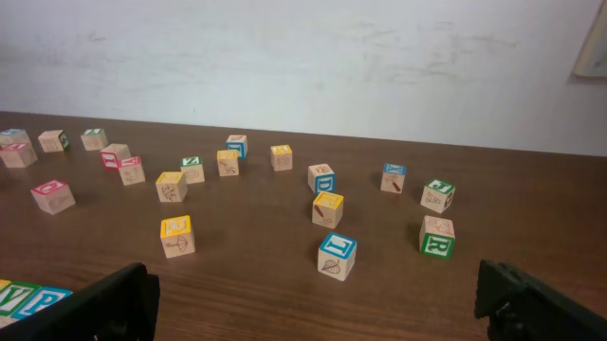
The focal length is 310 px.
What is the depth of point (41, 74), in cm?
68.0
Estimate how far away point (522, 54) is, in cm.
50.1
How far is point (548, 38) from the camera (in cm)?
48.4
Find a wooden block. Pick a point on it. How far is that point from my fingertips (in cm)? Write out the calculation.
Where the fingertips would meet: pixel (300, 282), depth ≈ 9.5 cm
Wooden block: pixel (338, 246), depth ≈ 30.4 cm
Forward = object depth - fingertip depth = 30.4 - 9.5 = 20.9 cm
Right of the fingertips ≈ 3.7 cm
Down from the fingertips ≈ 4.2 cm
Straight-line distance = √(forward² + right² + down²) = √(20.9² + 3.7² + 4.2²) = 21.6 cm
